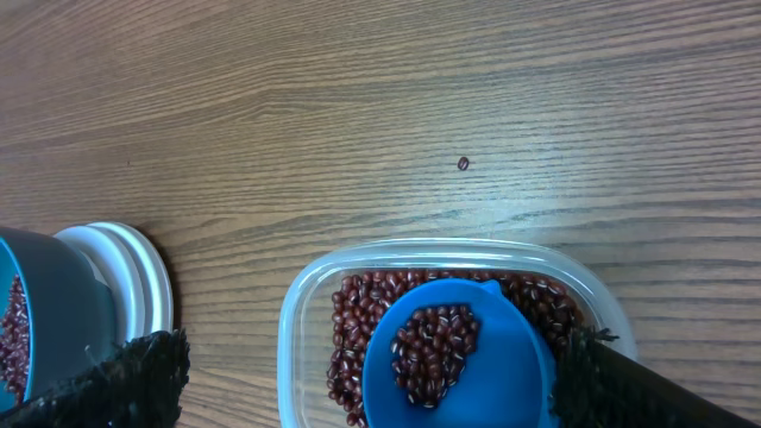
Relative to where the gripper currently aims, the blue scoop seen at (x=497, y=397) lies 6.0 cm right and 9.4 cm down.
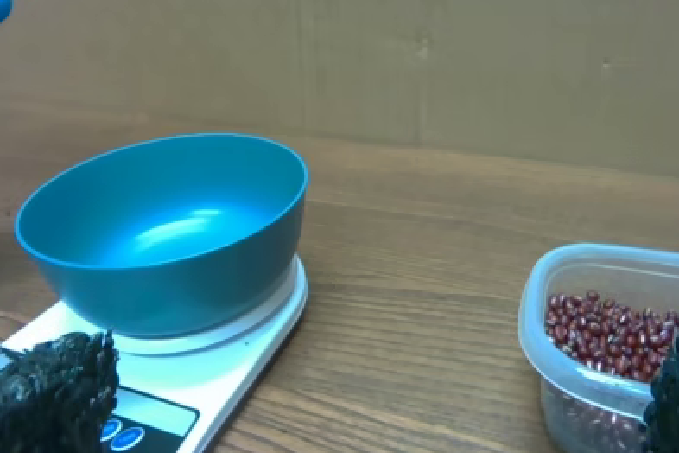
Relative to where the gripper currently aims, the white scale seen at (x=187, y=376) lies 11.6 cm left and 17.0 cm down.
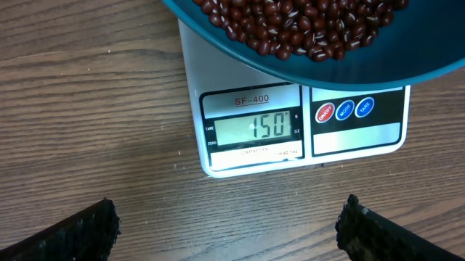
Relative to where the gripper currently aims, the scale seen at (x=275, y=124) lies 3.0 cm right and 0.5 cm up.
